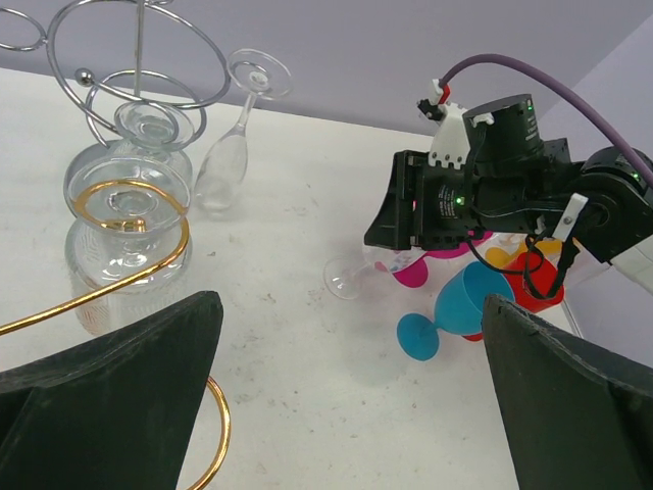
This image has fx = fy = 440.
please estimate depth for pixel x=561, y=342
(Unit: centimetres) 9.3 centimetres.
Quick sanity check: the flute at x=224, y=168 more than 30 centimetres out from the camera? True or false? True.
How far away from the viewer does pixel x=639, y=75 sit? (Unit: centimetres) 77.0 centimetres.
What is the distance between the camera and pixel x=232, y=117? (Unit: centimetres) 74.2 centimetres.
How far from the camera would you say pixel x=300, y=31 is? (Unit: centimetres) 66.4 centimetres.
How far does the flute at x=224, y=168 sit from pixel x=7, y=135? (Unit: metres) 0.272 metres.
